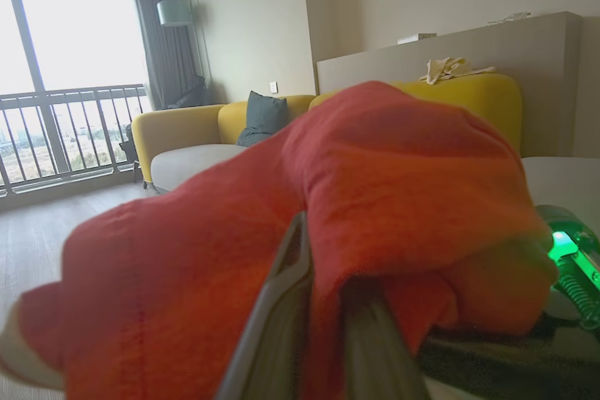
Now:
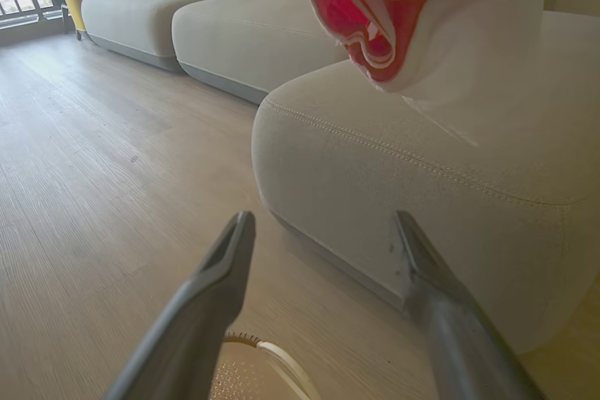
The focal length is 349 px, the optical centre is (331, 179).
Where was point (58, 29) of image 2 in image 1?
[128, 179]
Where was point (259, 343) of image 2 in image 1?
out of view
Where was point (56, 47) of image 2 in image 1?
[125, 195]
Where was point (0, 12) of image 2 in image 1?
[82, 166]
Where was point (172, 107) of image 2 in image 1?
hidden
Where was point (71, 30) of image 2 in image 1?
[139, 180]
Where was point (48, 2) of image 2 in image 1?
[123, 158]
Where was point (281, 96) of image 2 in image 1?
hidden
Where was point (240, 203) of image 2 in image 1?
hidden
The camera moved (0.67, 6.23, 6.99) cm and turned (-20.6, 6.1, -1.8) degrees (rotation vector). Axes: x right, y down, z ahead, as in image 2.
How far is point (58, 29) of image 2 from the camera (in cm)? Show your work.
Same point in image 1: (128, 179)
Lens distortion: too large to triangulate
Estimated depth ≈ 282.7 cm
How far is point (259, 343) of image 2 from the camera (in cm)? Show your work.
Same point in image 1: out of view, so can't triangulate
Estimated depth ≈ 43.7 cm
